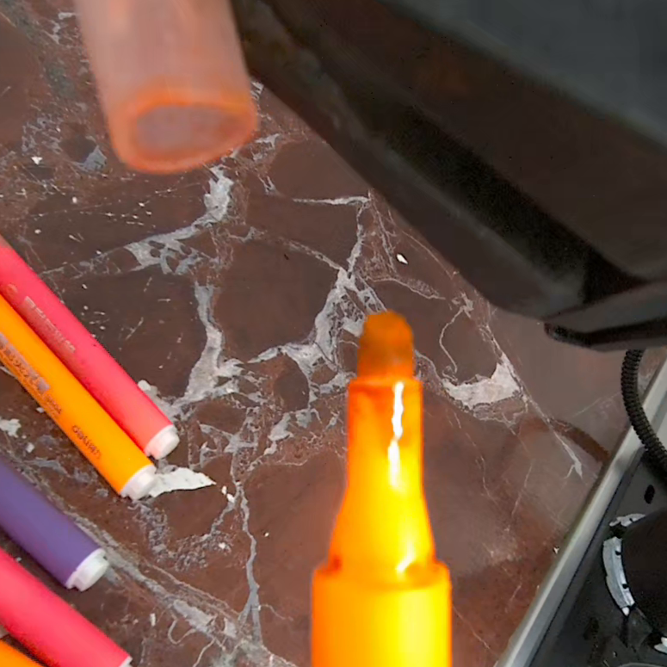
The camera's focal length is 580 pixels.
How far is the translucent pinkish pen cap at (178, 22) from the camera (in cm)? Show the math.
True span ≈ 1.5 cm
Endpoints: (84, 48), (230, 9)
Span in the image = sqrt((230 - 84)^2 + (48 - 9)^2) = 151 px
Distance = focal length * true span / span in the image = 580 * 1.5 / 151 = 5.8 cm
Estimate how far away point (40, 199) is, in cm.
26.1
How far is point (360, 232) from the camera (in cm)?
35.8
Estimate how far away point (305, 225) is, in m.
0.34
